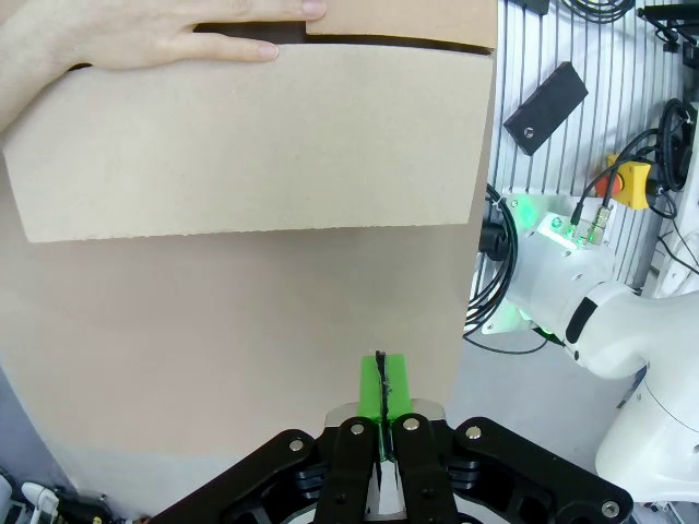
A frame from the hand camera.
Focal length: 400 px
Need to know if the spot at pixel column 103, row 397 is further from the camera than the spot at pixel column 375, row 142.
Options: Yes | No
Yes
Depth reading at the spot at pixel column 523, row 407?
Options: 154.8 cm | 88.1 cm | 271.9 cm
88.1 cm
What's the z-distance of the spot at pixel column 248, row 445 from the camera?
Options: 27.2 cm | 15.2 cm | 48.6 cm
48.6 cm
please estimate depth for the spot at pixel column 440, row 66
Options: 14.4 cm | 33.3 cm | 50.7 cm | 21.9 cm
21.9 cm
please estimate depth for the spot at pixel column 326, row 391
Options: 76.6 cm | 128.0 cm | 45.8 cm
45.8 cm
